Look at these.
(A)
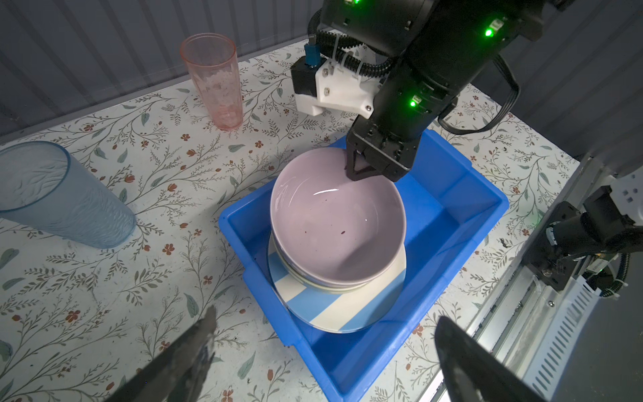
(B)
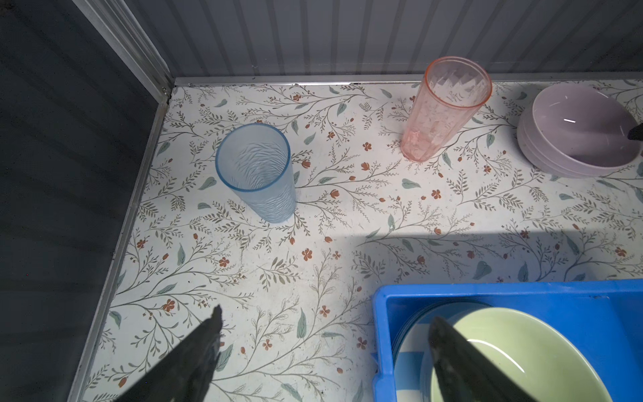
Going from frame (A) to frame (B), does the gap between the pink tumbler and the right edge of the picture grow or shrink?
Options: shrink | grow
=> shrink
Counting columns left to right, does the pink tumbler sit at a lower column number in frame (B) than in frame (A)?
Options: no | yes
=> no
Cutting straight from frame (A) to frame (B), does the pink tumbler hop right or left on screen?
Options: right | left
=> right
